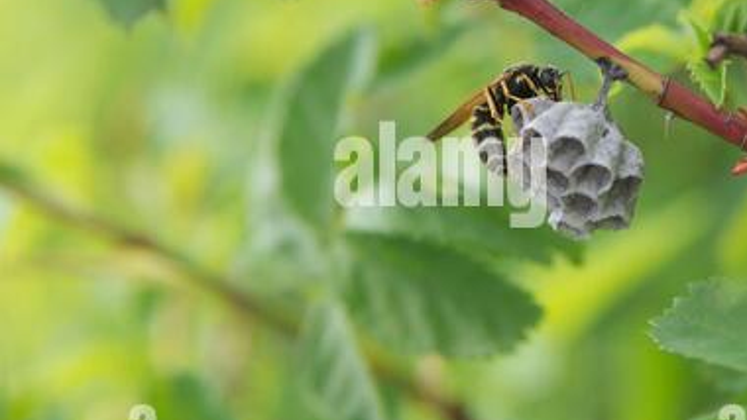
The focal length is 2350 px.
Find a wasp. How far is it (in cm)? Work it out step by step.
Location: (500, 106)
Opposite edges: (431, 140), (555, 67)
Size in pixels = √((555 − 431)² + (140 − 67)²) = 144 px
Real size ≈ 1.8 cm
Depth = focal length × real size ÷ size in pixels = 2350 × 1.8 ÷ 144 = 29.4 cm
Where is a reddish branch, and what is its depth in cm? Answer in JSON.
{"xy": [590, 42], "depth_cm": 27.1}
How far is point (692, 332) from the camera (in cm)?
28.7
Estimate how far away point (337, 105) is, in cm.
41.0
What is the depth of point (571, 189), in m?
0.28
